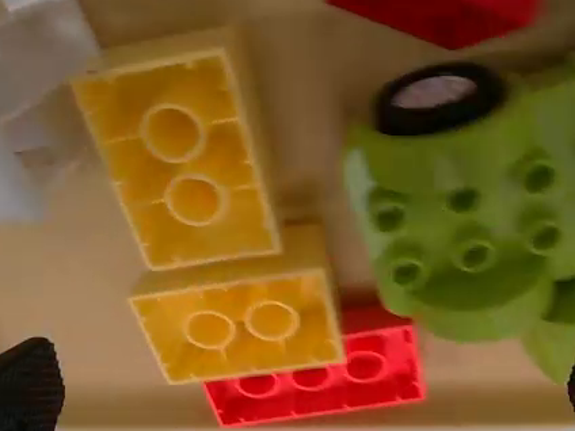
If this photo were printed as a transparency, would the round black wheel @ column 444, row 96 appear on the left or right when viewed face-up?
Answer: right
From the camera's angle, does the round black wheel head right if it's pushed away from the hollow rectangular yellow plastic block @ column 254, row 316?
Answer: yes
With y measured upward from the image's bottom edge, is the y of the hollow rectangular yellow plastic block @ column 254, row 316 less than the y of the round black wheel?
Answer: yes
